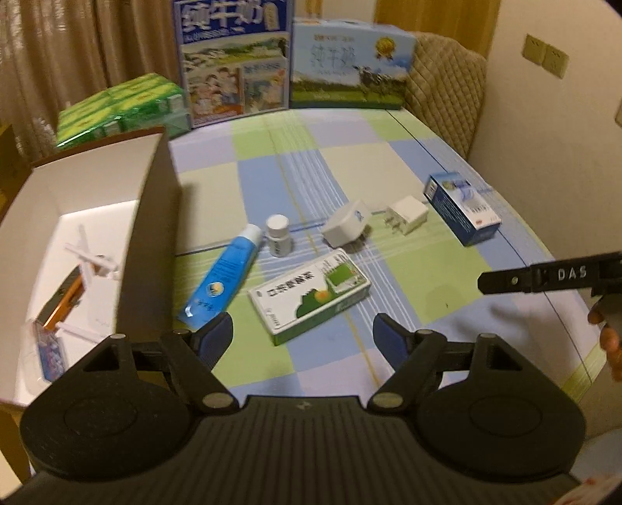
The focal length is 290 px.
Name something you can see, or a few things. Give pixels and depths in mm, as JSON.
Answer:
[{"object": "carton", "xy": [97, 233], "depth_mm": 351}, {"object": "green box", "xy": [309, 297], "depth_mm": 279}, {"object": "open cardboard box", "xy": [150, 229], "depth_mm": 249}]

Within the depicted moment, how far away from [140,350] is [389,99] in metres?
0.702

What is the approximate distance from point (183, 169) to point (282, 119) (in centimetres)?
24.2

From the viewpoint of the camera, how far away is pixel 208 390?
0.208 feet

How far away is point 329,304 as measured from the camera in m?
0.276

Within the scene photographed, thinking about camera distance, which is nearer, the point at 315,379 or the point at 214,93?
the point at 315,379

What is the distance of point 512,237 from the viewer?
0.387m

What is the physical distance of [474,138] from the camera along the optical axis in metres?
0.929

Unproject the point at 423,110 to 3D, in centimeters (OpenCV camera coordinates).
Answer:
(35.7, -40.6, 74.8)

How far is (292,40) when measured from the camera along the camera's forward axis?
0.475 m

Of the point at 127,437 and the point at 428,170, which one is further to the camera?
the point at 428,170

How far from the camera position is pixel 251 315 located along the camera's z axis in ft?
0.973

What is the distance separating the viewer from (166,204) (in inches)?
12.53

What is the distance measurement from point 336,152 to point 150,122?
351 millimetres

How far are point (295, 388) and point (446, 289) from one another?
215mm

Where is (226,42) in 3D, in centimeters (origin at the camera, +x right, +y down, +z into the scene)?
(-14.3, -37.6, 42.5)

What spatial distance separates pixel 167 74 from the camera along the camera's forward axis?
3.855 ft
